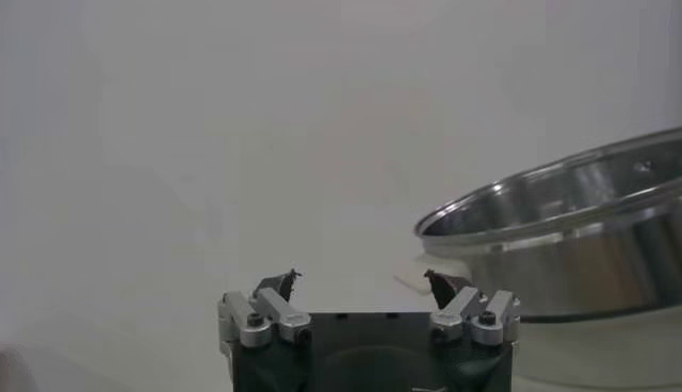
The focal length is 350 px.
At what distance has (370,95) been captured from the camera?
23.62 inches

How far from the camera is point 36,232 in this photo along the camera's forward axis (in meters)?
0.56

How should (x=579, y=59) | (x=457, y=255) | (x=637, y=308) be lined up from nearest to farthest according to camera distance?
(x=637, y=308), (x=457, y=255), (x=579, y=59)

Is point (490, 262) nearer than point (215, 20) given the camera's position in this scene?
Yes

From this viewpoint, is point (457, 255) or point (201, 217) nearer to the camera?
point (457, 255)

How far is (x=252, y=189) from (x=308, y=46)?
0.837 feet

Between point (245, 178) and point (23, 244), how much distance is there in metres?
0.37

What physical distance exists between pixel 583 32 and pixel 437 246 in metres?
0.59

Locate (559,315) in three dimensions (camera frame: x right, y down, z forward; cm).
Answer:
(15.8, 8.6, 25.3)

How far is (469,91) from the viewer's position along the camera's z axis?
0.62 metres

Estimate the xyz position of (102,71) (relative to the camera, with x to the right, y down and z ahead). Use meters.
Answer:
(-0.380, -0.199, 0.550)

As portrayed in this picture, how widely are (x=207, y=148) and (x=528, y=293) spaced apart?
0.50 meters

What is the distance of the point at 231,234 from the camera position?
58.7 cm

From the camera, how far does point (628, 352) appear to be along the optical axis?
0.24 meters

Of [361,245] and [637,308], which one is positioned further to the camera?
[361,245]

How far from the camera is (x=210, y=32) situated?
56.2 centimetres

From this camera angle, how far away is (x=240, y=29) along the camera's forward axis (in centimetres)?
56.7

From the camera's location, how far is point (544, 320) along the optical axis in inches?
10.23

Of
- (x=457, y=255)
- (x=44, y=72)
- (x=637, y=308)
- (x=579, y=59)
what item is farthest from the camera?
(x=579, y=59)

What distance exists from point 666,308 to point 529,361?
0.332ft

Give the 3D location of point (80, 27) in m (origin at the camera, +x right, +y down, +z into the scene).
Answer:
(-0.410, -0.266, 0.542)

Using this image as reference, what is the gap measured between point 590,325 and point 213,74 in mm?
580

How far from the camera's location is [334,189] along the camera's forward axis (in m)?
0.60
